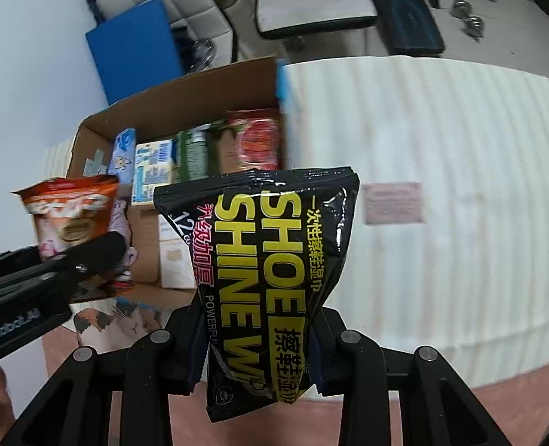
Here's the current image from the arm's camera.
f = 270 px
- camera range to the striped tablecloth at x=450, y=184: 10.0 inches
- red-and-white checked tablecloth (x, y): red-and-white checked tablecloth not visible
